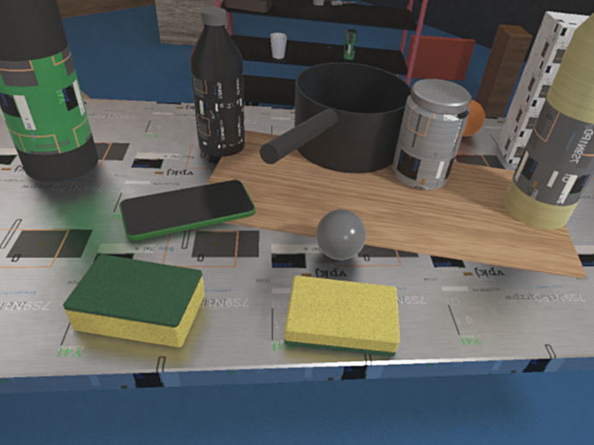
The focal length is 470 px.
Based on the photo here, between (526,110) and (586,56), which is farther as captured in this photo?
(526,110)

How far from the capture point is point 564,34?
0.583 metres

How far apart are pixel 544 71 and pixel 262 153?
0.420 metres

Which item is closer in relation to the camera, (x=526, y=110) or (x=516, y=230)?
(x=516, y=230)

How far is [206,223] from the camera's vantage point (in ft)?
1.840

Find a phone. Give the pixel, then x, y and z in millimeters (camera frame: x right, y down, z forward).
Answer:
[185,209], at (-133, -15, 573)

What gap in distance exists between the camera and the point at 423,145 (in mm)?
594

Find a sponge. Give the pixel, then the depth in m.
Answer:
[342,316], 0.440 m

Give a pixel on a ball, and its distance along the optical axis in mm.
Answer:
(340, 234), 494 mm

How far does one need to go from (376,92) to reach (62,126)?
0.447 meters

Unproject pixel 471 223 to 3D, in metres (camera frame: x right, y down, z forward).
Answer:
(0.228, 0.002, 0.593)

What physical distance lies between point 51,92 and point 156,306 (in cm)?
29.4

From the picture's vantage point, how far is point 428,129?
0.579 m

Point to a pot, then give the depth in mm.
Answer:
[347, 131], 620 mm

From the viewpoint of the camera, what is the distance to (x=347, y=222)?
49.7 centimetres

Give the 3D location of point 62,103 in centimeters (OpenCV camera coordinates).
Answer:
(-27.0, -13.8, 56.5)

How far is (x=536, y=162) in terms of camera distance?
1.817ft

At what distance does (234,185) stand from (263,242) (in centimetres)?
10.5

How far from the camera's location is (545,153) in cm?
53.8

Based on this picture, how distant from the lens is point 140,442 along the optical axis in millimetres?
1268
